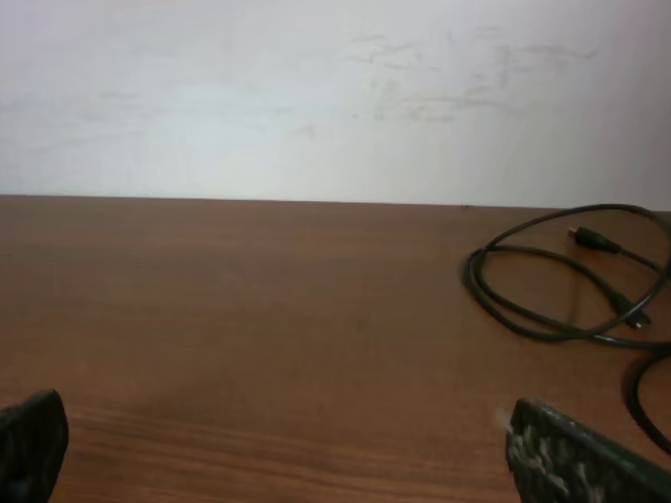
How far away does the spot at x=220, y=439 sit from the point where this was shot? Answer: about 29.4 centimetres
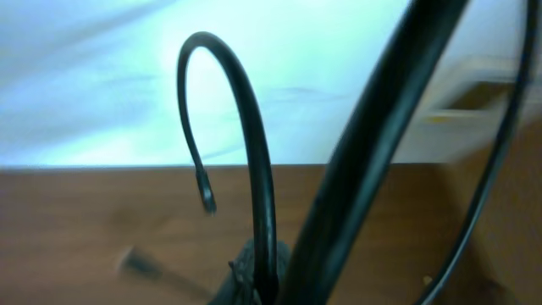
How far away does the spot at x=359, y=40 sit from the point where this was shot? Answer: about 25.4 centimetres
